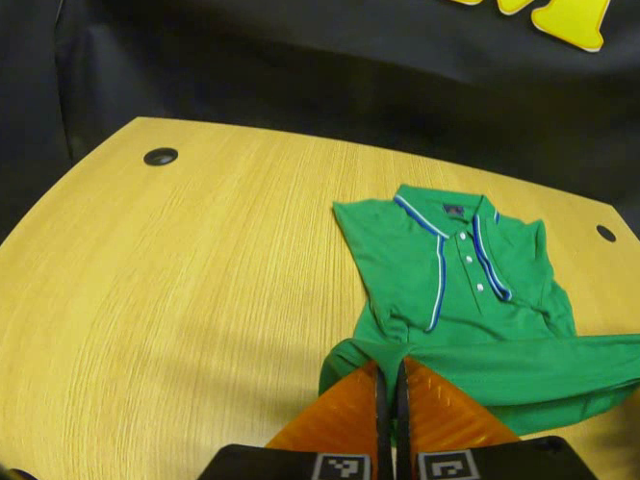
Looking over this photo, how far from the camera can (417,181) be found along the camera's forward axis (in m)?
0.46

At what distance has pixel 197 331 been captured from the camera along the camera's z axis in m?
0.24

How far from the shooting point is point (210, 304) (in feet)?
0.87

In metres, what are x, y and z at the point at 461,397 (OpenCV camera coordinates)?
(0.052, 0.071, 0.096)

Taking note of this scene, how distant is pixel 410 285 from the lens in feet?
0.97

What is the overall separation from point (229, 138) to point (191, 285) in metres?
0.33

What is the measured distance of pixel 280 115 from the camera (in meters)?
0.50

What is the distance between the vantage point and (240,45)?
0.40 metres

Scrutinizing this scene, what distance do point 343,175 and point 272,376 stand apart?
0.33 meters

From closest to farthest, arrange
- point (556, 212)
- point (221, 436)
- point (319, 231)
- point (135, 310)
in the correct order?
point (221, 436) < point (135, 310) < point (319, 231) < point (556, 212)

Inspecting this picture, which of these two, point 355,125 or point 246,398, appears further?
point 355,125

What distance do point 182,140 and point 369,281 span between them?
1.383 feet

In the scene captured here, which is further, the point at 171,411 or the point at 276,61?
the point at 276,61

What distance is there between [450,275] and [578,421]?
236 mm

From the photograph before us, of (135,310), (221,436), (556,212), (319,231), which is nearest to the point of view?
(221,436)

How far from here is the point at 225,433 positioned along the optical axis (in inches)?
7.14

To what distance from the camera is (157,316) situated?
24.7cm

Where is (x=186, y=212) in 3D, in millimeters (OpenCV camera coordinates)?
(-165, -38, 351)

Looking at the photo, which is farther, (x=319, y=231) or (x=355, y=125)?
(x=355, y=125)

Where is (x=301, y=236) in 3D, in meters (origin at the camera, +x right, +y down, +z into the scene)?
(-0.021, -0.005, 0.344)

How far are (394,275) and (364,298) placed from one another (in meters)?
0.04

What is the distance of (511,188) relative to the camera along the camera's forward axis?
1.584 feet

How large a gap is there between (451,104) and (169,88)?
1.688 ft
